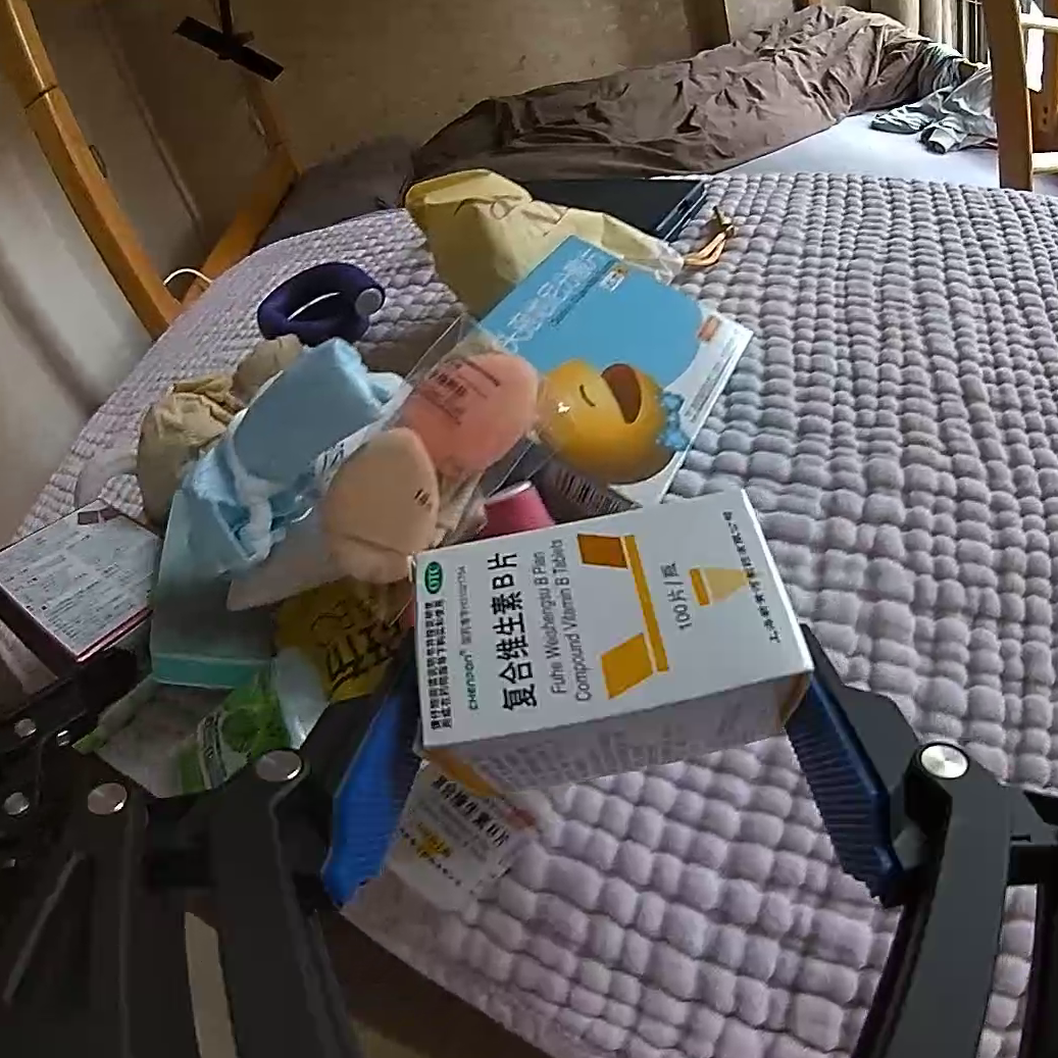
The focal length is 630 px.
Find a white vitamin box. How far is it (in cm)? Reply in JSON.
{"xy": [603, 649], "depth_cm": 9.6}
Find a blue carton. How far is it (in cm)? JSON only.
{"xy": [635, 375], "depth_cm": 20.4}
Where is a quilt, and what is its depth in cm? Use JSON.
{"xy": [1000, 518], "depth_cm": 17.4}
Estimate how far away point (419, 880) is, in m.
0.139
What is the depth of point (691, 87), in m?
1.634
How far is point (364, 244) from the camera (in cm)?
41.1
